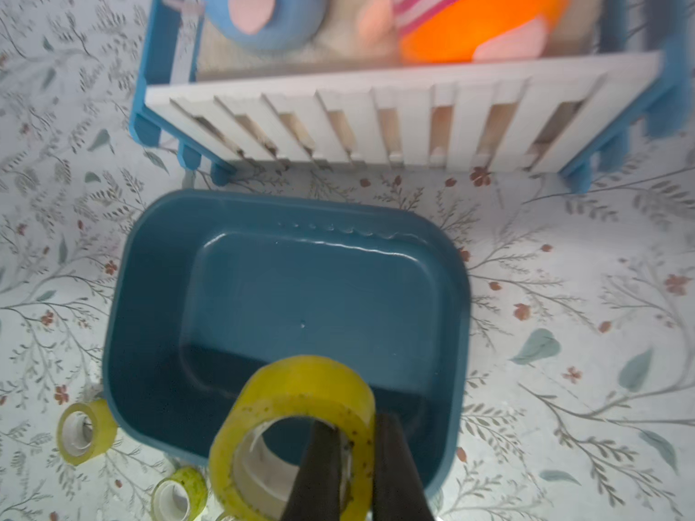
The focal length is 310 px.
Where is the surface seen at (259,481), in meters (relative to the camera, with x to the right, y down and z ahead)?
(-0.027, 0.063, 0.095)

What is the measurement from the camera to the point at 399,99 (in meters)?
0.165

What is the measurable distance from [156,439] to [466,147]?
0.276 m

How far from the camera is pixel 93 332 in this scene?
31.7 centimetres

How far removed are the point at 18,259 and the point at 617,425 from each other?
0.579 metres

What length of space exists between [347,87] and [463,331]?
5.43 inches

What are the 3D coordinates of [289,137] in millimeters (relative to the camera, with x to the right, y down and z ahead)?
(-40, -81, 218)

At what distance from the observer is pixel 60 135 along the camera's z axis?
1.178 feet

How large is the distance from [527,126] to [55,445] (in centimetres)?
48.1

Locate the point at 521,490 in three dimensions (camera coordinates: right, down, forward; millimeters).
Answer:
(121, 148, 210)

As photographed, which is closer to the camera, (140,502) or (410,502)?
(410,502)

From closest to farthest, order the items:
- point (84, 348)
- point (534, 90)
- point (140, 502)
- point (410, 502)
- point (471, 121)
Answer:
point (410, 502), point (534, 90), point (471, 121), point (140, 502), point (84, 348)

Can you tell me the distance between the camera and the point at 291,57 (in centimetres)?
23.0

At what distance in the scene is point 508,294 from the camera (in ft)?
0.737

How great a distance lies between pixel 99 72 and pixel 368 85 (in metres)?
0.370

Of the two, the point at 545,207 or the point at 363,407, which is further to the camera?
the point at 545,207

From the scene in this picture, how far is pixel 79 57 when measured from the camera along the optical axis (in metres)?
0.366

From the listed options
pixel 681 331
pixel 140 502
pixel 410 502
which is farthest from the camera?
pixel 140 502

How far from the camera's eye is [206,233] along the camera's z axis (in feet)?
0.907

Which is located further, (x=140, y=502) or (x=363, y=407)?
(x=140, y=502)

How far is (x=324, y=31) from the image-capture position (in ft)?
0.707

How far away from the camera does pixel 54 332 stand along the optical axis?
1.082ft

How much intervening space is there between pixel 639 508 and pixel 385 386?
0.570 ft
